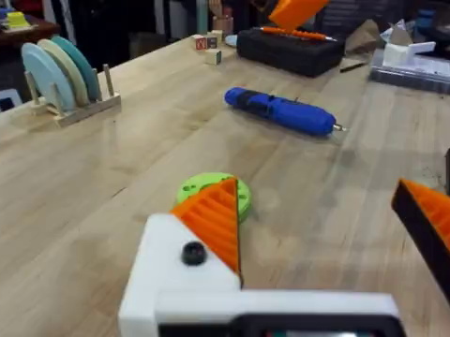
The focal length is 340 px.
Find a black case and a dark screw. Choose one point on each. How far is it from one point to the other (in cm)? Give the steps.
Black case: pixel (307, 57), depth ≈ 76.7 cm
Dark screw: pixel (194, 256), depth ≈ 12.4 cm
Offset across the image ≈ 33.5 cm
Depth offset = 76.7 − 12.4 = 64.3 cm
Straight-line distance = √(offset across the image² + depth offset²) = √(33.5² + 64.3²) = 72.5 cm
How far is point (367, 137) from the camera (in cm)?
58.6
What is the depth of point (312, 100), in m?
0.696
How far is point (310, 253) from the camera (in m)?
0.369
